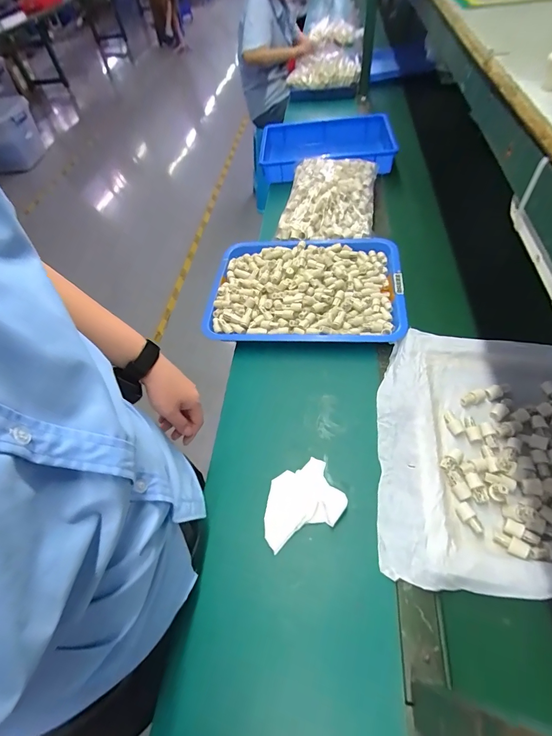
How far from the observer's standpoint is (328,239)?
0.951m

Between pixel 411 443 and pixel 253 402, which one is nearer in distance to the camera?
pixel 411 443

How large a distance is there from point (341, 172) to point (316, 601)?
1.006m

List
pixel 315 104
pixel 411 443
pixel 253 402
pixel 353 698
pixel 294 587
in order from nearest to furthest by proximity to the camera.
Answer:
pixel 353 698 → pixel 294 587 → pixel 411 443 → pixel 253 402 → pixel 315 104

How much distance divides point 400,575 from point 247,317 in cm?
54.2

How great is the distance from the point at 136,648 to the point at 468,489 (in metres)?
0.488

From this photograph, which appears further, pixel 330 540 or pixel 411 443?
pixel 411 443

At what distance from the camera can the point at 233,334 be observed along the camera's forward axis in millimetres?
783

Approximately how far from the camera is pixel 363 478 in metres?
0.602

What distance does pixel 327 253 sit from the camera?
2.950 ft

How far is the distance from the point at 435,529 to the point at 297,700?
29.2cm

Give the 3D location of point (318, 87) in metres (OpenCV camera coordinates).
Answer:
(0.201, -1.339, 1.737)

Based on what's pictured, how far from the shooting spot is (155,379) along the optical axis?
49.9 centimetres

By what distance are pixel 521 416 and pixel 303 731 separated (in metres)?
0.561

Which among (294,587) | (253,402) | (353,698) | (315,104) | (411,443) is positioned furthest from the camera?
(315,104)

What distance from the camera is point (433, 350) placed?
0.714 meters

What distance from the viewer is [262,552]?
0.573m

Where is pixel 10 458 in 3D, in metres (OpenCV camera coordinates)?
(-0.149, 0.051, 0.205)

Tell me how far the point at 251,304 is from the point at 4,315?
0.625m

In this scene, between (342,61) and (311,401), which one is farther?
(342,61)

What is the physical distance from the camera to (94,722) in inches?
15.14

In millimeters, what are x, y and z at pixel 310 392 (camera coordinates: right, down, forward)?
(68, 48, 711)

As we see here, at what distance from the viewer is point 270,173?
132.0 centimetres
